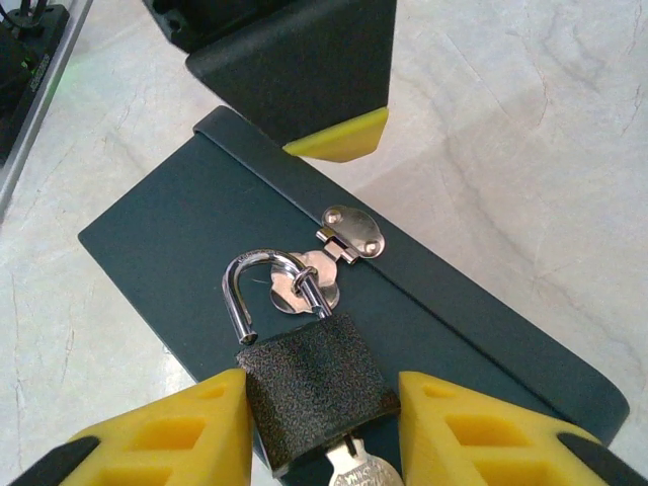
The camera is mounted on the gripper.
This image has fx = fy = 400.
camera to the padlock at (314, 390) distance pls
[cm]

Its depth is about 8.6 centimeters.

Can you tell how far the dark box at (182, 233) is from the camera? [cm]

It's roughly 14.2 centimeters from the lens.

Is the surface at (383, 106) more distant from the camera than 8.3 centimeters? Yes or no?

Yes.

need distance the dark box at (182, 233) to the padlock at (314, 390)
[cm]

Roughly 8.1 centimeters in a straight line.

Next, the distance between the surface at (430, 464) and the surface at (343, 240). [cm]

About 6.5 centimeters apart.

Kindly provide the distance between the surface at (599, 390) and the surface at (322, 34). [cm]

roughly 11.4 centimeters

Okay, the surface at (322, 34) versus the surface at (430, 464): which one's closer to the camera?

the surface at (430, 464)

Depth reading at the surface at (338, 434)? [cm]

Its depth is about 8.2 centimeters.

